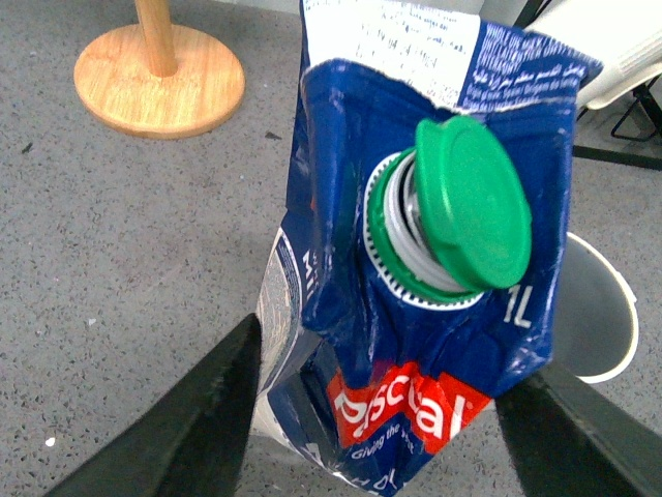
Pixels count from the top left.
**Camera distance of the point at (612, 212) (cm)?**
about 37.5 centimetres

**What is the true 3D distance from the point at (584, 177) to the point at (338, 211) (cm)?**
about 41.6 centimetres

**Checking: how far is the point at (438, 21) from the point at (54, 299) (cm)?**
about 24.6 centimetres

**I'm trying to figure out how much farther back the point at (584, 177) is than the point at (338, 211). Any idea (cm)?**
about 33.0 centimetres

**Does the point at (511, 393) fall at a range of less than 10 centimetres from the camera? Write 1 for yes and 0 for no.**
1

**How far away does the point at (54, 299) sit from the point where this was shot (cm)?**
about 23.4 centimetres

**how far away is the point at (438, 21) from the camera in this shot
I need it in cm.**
about 8.0 centimetres

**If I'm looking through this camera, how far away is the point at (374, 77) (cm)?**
about 7.2 centimetres

